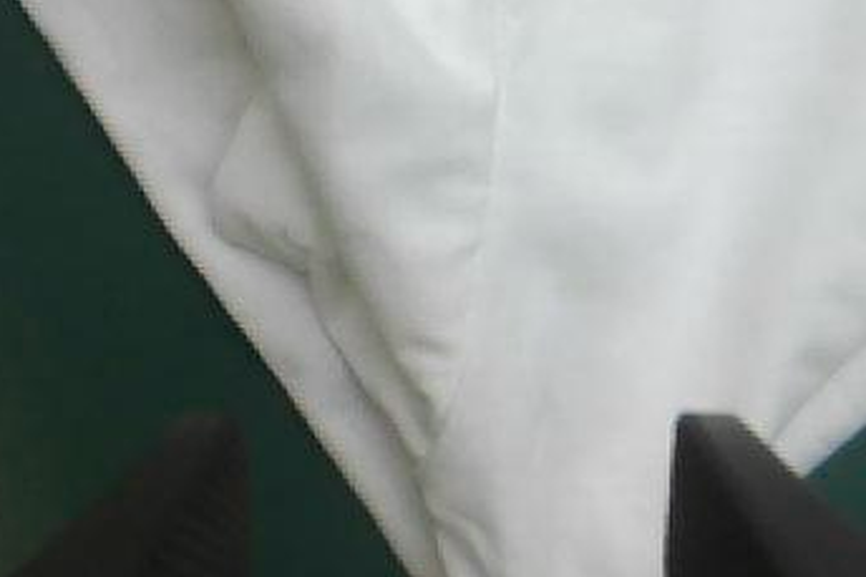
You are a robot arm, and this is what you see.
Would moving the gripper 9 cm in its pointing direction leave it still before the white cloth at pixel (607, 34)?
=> yep
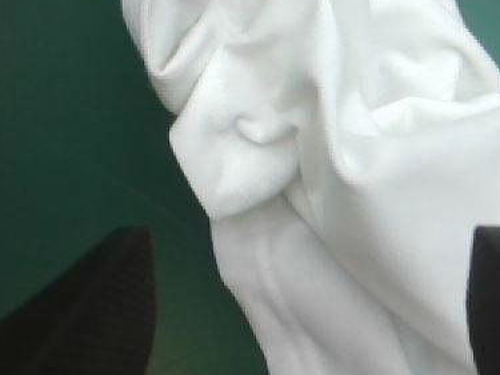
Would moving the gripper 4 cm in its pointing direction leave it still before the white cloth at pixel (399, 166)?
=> yep
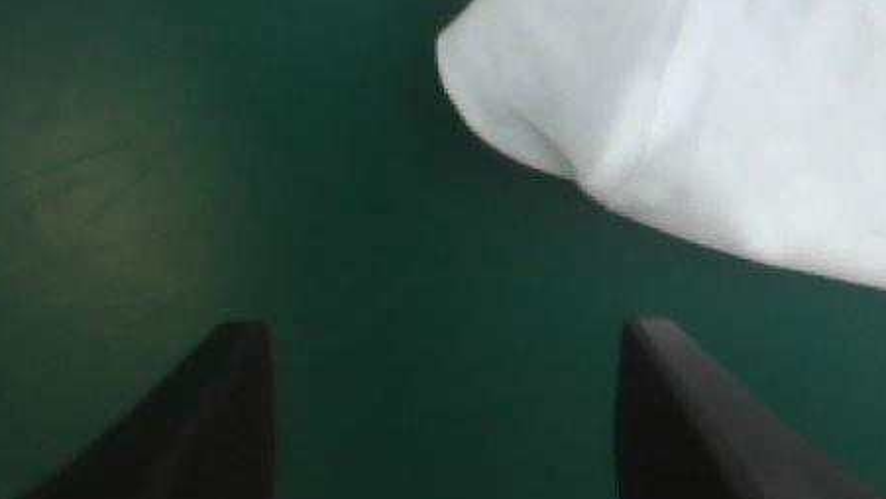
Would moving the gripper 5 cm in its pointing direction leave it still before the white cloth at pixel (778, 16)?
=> yep
